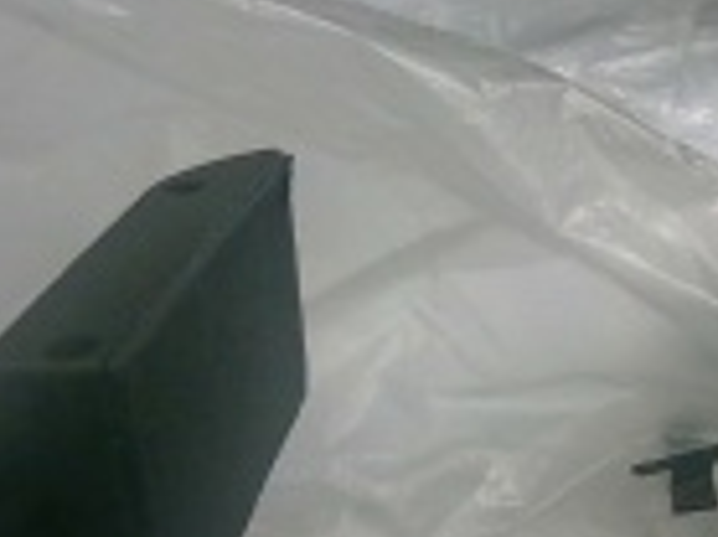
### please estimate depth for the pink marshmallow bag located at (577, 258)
I can't tell, because I don't see any pink marshmallow bag.

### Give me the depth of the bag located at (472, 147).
115 mm.

